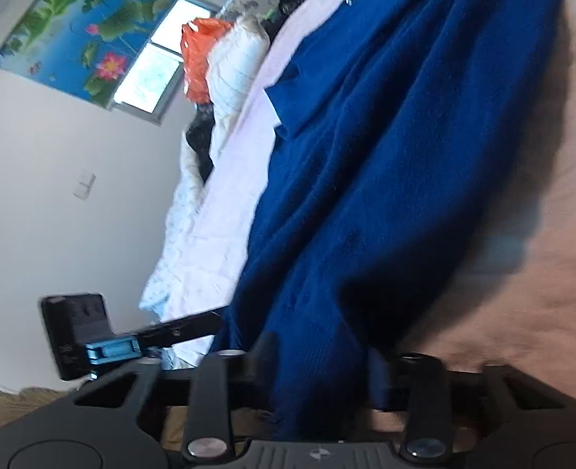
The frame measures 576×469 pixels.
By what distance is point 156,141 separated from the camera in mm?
2330

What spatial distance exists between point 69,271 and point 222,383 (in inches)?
97.74

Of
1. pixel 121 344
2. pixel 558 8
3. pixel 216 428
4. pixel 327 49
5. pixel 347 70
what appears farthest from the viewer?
pixel 327 49

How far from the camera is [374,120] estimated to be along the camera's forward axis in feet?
0.689

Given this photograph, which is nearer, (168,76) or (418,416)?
(418,416)

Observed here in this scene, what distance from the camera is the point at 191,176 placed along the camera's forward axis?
1283mm

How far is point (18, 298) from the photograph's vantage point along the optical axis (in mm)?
1983

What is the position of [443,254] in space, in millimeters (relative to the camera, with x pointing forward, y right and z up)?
(136, 60, -8)

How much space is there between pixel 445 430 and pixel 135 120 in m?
2.586

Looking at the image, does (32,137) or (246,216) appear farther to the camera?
(32,137)

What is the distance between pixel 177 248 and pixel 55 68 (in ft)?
6.515

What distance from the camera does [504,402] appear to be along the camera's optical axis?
63 millimetres

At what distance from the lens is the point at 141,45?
7.497 feet

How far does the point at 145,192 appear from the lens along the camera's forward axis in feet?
7.552

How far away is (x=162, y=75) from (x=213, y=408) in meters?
2.718

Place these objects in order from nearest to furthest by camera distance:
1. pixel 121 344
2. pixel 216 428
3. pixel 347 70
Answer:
pixel 216 428
pixel 121 344
pixel 347 70

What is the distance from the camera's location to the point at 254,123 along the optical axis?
685 millimetres

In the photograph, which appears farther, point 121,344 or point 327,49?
point 327,49

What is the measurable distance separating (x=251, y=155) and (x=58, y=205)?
6.843 feet

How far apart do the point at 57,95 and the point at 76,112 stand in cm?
20.8

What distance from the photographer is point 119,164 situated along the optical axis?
7.358 feet

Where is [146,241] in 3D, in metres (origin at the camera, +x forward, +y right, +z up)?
(2.293, -0.913, -0.040)

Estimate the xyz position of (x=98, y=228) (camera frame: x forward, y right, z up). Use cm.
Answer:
(219.3, -121.9, 4.8)
